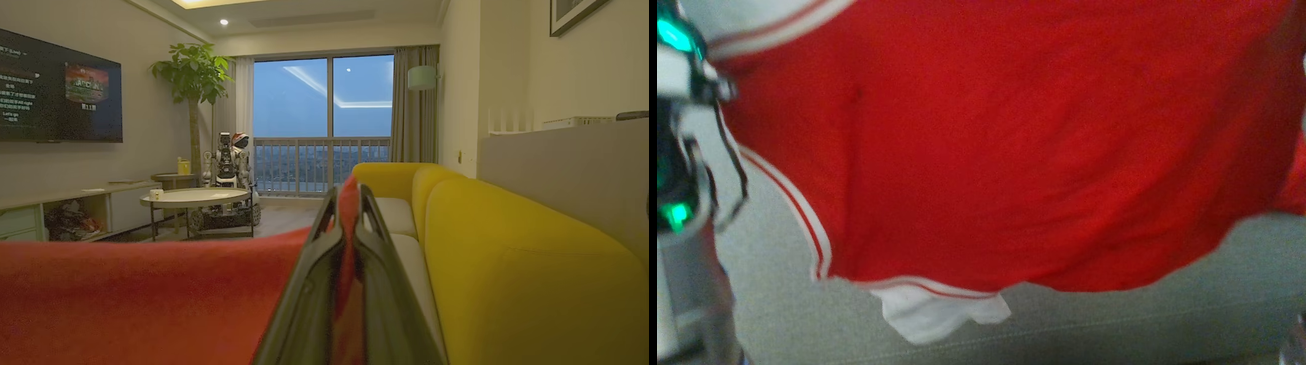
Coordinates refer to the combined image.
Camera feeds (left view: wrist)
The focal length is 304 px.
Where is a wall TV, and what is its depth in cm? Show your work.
Position in the image: (32, 85)
Edge pixels: (36, 39), (36, 141)
Apparent size = 141 − 39 = 102 px
Real size ≈ 73.3 cm
Distance = focal length × real size / apparent size = 304 × 73.3 / 102 = 218.5 cm
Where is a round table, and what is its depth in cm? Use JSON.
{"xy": [197, 197], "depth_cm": 227.1}
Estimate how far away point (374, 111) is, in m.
4.153
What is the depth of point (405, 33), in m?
3.753
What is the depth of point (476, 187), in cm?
114.3
